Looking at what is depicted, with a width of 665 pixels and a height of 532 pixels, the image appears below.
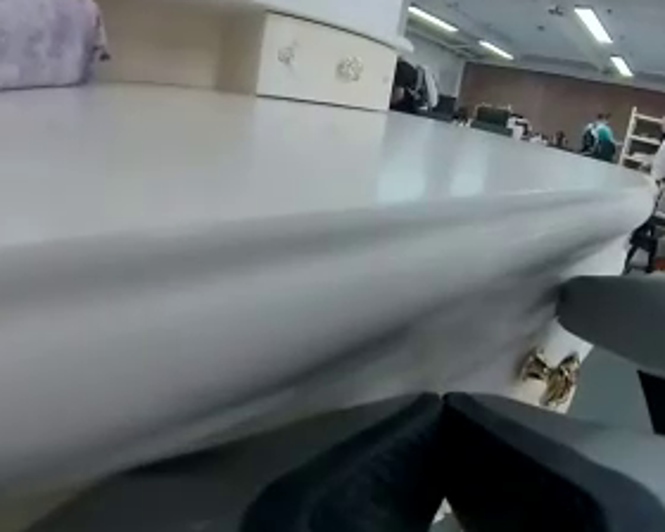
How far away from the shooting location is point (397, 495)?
0.09m

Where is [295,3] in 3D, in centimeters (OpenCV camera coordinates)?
(-4.6, -22.8, 27.5)

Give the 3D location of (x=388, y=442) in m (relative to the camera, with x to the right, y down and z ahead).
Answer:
(0.012, 0.043, 0.084)

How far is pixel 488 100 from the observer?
450.5cm

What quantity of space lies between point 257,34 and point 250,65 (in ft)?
0.09

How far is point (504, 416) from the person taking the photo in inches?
3.33

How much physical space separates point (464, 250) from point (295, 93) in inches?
12.19

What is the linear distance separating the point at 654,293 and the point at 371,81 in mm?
354

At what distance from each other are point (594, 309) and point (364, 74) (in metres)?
0.33

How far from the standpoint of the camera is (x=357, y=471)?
0.247 feet

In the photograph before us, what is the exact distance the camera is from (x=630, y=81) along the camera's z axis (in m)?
3.00

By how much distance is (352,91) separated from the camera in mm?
348

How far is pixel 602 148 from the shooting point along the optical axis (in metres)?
2.56

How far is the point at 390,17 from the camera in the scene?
19.91 inches

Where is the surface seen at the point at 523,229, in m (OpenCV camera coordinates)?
(0.052, -0.009, 0.089)

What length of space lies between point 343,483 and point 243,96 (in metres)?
0.32

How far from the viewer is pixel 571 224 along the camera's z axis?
0.314 feet
